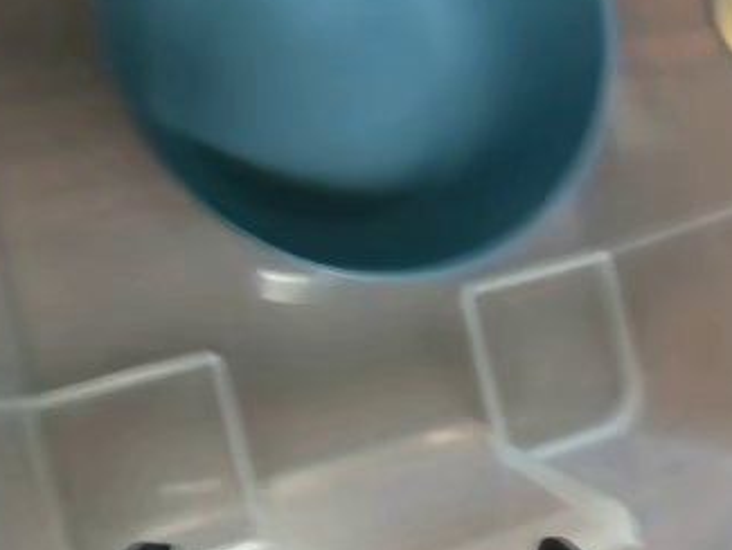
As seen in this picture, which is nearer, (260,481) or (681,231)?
(260,481)

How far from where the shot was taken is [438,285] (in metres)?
0.303

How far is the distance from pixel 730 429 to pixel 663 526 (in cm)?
5.7

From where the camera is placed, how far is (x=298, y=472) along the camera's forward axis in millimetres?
279

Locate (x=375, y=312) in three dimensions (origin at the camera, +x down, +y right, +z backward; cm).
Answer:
(1.5, 0.3, -29.4)

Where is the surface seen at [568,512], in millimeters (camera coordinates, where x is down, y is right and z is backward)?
(103, 87, -313)

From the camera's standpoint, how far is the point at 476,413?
0.304 meters

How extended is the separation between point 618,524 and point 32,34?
12.14 inches

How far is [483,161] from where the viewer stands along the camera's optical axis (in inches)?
11.30

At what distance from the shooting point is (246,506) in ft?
0.891

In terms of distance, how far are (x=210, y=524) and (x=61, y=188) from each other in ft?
0.443

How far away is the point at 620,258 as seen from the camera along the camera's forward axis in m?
0.332

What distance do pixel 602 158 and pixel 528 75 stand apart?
0.218 feet

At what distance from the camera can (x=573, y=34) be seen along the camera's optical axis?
27.8 cm

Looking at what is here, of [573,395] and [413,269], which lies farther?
[573,395]

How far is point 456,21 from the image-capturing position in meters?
0.299

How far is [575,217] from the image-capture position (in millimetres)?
326

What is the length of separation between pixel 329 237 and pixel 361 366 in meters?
0.055

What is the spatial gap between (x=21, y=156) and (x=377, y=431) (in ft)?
0.551

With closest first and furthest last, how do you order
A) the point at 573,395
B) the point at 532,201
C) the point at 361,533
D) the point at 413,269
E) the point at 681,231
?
the point at 413,269, the point at 532,201, the point at 361,533, the point at 573,395, the point at 681,231

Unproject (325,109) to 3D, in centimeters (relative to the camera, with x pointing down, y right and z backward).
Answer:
(-6.3, -1.6, -28.5)

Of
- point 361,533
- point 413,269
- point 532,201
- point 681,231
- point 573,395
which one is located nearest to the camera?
point 413,269
